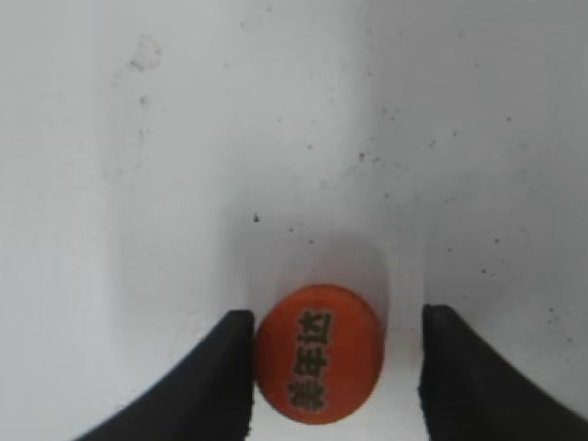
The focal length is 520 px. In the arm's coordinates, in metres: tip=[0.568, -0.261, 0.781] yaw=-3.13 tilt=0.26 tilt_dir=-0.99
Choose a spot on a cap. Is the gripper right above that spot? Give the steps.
Cap: pixel (319, 351)
Spot straight below the gripper: (339, 347)
Gap right in the image: about -0.003 m
Gap up in the image: about 0.004 m
Image right, in the arm's axes = (cos(yaw), sin(yaw)) = (cos(-3.13), sin(-3.13)) = (-1.000, -0.012)
Image up, in the arm's axes = (-sin(yaw), cos(yaw)) = (0.012, -1.000)
Move = gap right * image right + gap up * image up = -0.003 * (-1.000, -0.012) + 0.004 * (0.012, -1.000) = (0.003, -0.004) m
Goal = tip + move = (0.568, -0.261) + (0.003, -0.004) = (0.571, -0.265) m
Distance to move = sqrt(0.003^2 + (-0.004)^2) = 0.005 m
Lined up (within 0.02 m)? 0.005 < 0.02, so yes
